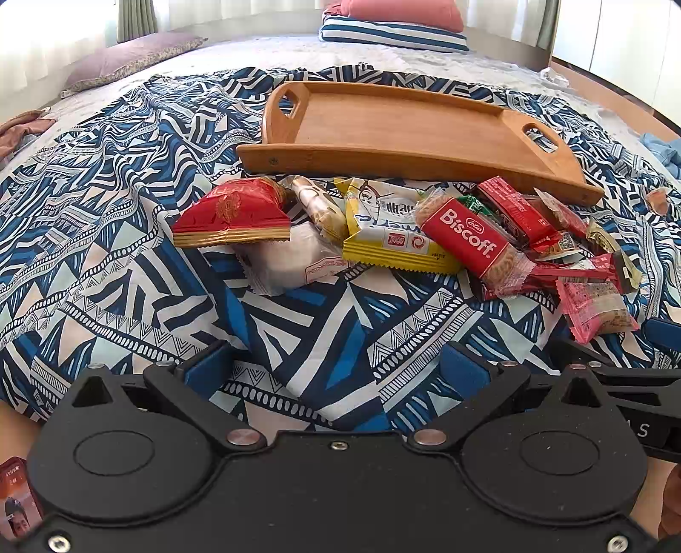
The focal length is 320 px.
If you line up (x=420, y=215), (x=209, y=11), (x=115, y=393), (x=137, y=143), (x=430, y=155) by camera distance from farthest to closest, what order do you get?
(x=209, y=11) > (x=137, y=143) > (x=430, y=155) > (x=420, y=215) > (x=115, y=393)

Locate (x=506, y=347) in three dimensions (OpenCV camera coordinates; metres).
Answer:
(0.091, 0.043, 0.151)

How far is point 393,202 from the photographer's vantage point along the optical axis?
0.692 ft

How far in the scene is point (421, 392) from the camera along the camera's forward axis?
13.4 cm

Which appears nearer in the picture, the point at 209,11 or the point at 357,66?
the point at 357,66

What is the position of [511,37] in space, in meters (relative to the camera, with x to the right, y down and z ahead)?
(0.972, -1.299, 1.234)

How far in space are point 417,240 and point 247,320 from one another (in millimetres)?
105

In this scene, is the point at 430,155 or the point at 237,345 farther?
the point at 430,155

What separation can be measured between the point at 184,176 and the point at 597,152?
576mm

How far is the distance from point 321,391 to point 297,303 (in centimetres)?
5.4

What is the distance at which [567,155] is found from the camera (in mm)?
294

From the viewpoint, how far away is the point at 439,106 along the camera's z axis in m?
0.417

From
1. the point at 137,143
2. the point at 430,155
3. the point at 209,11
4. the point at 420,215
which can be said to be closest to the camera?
the point at 420,215

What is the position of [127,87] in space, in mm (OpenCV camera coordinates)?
(-613, -523, 656)

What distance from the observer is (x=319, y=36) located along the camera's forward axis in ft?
3.629

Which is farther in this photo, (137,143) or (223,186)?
(137,143)

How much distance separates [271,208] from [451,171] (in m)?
0.174

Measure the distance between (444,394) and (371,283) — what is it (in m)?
0.074

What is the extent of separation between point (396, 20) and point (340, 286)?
1388 mm

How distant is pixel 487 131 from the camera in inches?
14.37

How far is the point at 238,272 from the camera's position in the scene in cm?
17.1

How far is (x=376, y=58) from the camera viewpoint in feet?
2.526

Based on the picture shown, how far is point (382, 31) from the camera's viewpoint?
40.39 inches
